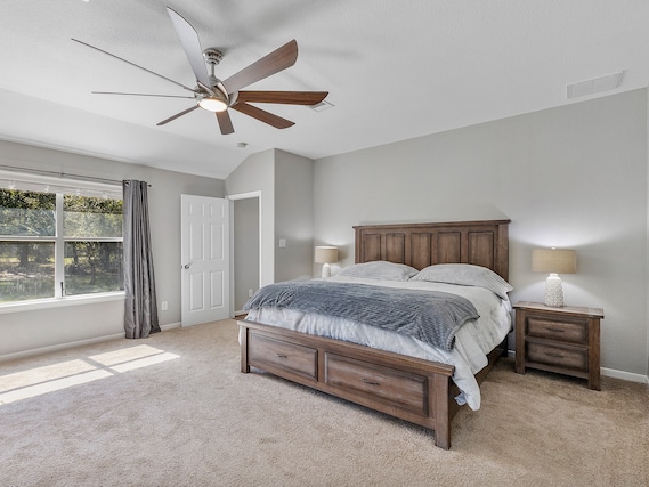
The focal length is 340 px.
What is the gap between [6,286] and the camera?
142 inches

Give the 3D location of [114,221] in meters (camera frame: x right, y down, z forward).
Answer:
(-2.90, -0.30, 4.58)

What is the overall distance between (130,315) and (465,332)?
4.11 meters

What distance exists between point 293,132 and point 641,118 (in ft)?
11.4

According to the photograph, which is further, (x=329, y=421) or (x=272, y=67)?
(x=329, y=421)

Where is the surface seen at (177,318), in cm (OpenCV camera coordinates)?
(-224, 114, 508)

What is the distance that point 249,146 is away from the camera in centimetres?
488

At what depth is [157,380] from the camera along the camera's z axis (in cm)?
309

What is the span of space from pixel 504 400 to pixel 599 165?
7.93 feet

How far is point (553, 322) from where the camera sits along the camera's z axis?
125 inches

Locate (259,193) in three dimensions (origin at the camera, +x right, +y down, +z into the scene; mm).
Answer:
(-993, -762, 5115)

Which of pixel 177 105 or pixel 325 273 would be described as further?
pixel 325 273

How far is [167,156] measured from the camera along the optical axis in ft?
15.4

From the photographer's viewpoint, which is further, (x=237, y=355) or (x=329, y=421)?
(x=237, y=355)

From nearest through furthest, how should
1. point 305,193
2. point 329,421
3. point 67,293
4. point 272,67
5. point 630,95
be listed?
point 272,67 → point 329,421 → point 630,95 → point 67,293 → point 305,193

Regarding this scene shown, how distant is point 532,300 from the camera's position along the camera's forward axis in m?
3.70

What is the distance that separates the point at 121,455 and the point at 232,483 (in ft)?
2.49

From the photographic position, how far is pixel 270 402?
2.69m

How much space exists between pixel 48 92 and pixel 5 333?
8.44ft

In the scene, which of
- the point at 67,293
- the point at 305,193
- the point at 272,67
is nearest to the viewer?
the point at 272,67

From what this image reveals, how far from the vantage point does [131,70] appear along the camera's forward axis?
2637 mm

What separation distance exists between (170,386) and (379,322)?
6.43 feet

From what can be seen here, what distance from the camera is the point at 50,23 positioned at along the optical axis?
2.07 metres
